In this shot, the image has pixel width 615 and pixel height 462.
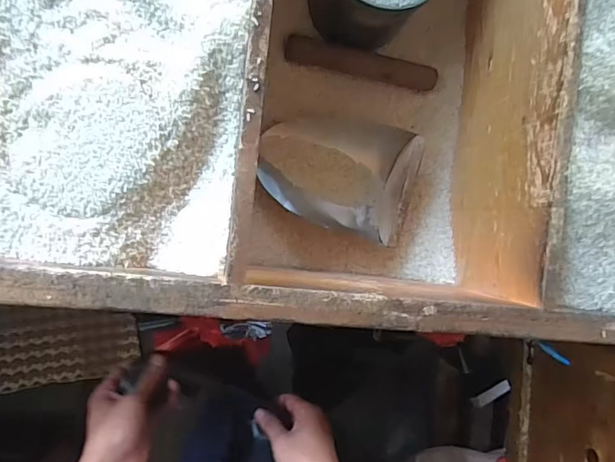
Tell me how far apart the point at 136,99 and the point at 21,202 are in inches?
5.06

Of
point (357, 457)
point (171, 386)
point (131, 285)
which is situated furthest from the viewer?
point (357, 457)

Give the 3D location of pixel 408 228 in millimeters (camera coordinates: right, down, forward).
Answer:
(135, -4, 639)

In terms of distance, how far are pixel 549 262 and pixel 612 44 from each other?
217 millimetres

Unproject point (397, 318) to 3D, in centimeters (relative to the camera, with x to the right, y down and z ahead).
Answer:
(7.9, 7.7, 42.1)

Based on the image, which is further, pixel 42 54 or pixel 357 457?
pixel 357 457

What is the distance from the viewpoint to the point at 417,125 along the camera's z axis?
2.141 feet

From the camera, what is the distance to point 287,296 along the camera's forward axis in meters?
0.401

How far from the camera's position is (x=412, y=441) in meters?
1.240

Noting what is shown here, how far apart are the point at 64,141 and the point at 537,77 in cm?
45.5

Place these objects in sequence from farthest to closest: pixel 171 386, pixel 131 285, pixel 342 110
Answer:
pixel 342 110 → pixel 171 386 → pixel 131 285

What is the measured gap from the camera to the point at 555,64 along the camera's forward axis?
18.40 inches

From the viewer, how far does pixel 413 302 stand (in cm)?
42.5

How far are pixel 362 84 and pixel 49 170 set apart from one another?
40.4 centimetres

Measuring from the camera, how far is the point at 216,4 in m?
0.423

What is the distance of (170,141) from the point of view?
16.44 inches

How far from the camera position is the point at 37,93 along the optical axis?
0.404 meters

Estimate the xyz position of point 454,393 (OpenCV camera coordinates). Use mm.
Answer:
(358, 395, 1165)

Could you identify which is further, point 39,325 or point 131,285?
point 39,325

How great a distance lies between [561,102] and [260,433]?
0.461 meters

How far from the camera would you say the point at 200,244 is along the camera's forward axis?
429mm

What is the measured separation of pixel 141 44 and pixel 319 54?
0.867 feet

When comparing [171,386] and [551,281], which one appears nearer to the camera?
[551,281]
